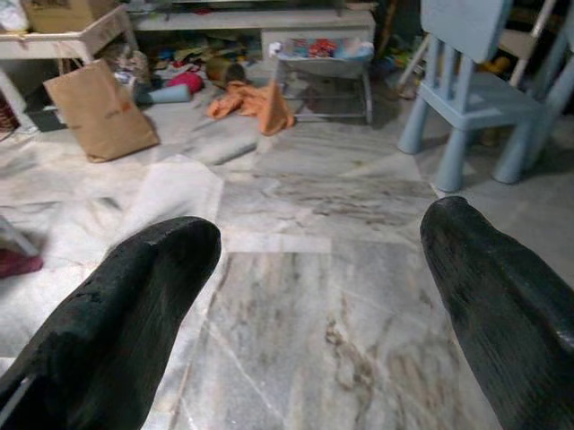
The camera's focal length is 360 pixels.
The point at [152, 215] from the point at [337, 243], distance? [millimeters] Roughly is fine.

626 millimeters

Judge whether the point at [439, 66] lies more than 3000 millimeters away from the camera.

no

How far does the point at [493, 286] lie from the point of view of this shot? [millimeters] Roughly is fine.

70 millimeters

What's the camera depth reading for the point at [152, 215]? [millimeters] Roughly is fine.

1237 millimeters

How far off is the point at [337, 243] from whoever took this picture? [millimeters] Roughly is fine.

1112 millimeters

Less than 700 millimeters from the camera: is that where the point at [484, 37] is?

no

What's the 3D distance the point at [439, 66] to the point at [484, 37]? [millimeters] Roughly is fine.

301 millimeters

